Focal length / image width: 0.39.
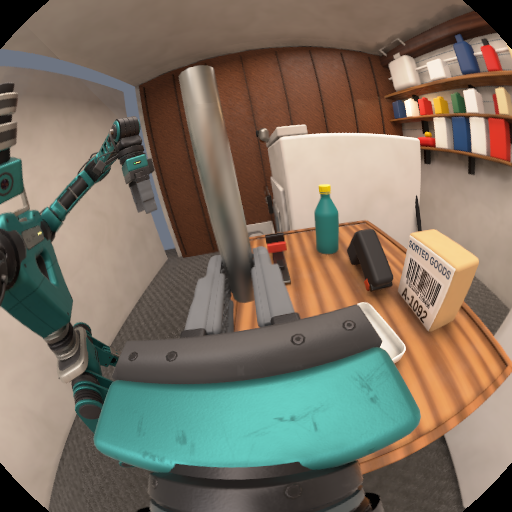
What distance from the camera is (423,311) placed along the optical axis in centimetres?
25.3

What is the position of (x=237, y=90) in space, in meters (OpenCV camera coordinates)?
(-0.217, -1.941, 1.749)

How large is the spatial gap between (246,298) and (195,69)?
0.504 ft

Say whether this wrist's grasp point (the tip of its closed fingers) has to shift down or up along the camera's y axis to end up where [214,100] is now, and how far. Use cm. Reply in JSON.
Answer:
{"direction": "up", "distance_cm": 9.4}

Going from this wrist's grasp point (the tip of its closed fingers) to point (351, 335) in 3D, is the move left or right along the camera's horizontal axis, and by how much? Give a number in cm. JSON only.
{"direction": "right", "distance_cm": 4.1}

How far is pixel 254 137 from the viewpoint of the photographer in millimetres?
2043

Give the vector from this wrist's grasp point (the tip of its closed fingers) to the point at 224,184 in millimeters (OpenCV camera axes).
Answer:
(-6, -48, -48)

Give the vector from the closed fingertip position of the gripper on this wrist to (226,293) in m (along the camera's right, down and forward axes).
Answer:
(-0.008, 0.016, -0.026)

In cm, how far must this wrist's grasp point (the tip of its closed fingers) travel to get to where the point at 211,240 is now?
257.6

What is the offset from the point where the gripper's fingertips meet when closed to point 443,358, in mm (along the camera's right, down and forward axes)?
(314, 157, 32)

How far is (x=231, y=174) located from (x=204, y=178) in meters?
0.016

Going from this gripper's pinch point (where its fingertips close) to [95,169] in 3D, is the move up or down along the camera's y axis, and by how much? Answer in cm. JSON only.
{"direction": "up", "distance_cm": 19.4}

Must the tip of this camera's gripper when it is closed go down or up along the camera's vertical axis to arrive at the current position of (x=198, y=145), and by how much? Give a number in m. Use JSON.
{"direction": "up", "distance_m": 0.069}

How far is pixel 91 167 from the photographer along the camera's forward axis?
0.452 meters

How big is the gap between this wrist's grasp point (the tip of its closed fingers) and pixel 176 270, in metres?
2.566

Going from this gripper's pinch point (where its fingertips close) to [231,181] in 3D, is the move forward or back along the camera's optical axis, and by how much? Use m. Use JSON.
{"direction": "back", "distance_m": 0.046}

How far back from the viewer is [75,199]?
0.455 metres

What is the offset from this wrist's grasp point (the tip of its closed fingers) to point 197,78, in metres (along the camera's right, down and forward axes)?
(-0.021, -0.105, -0.079)

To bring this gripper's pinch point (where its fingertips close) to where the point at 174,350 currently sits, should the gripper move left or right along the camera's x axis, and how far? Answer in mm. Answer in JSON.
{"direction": "left", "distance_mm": 17}
